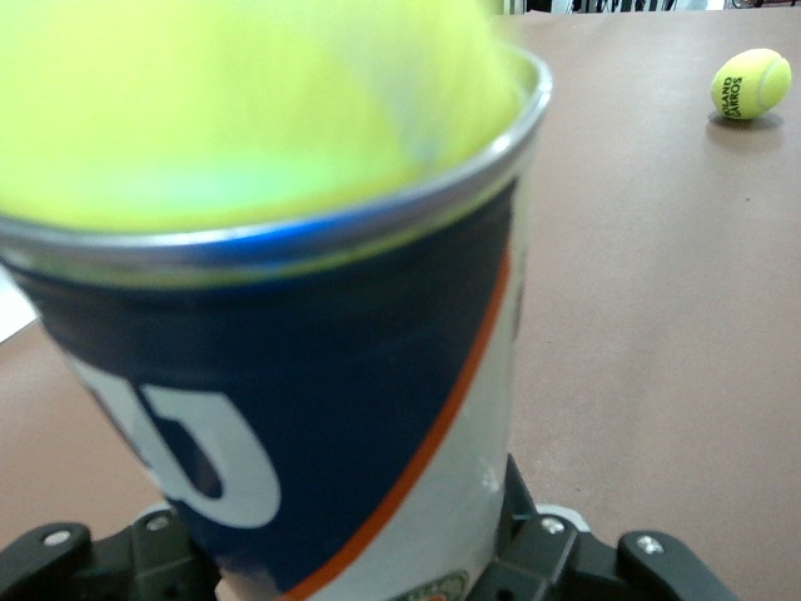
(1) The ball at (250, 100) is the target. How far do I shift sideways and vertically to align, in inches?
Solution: Left by 0.6 inches, up by 4.0 inches
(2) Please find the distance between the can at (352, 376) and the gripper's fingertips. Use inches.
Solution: About 4.3 inches
